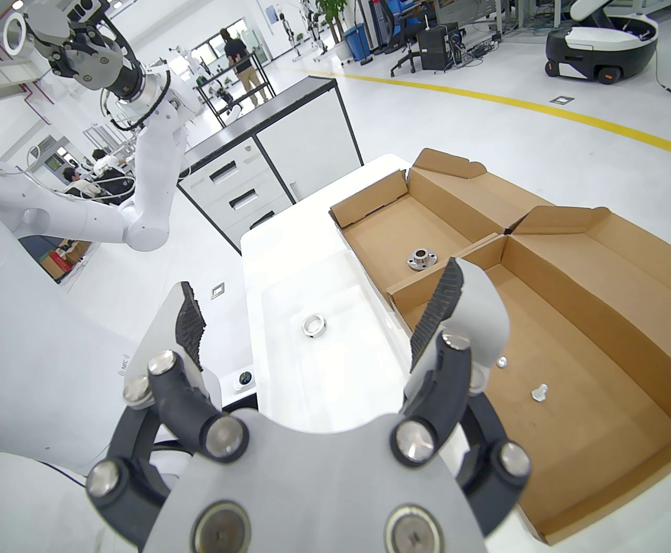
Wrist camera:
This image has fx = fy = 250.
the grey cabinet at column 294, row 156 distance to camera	105 centimeters
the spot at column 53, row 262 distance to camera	324 centimeters
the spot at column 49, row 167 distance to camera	445 centimeters
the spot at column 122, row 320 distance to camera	209 centimeters
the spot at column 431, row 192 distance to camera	57 centimeters
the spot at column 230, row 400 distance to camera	84 centimeters
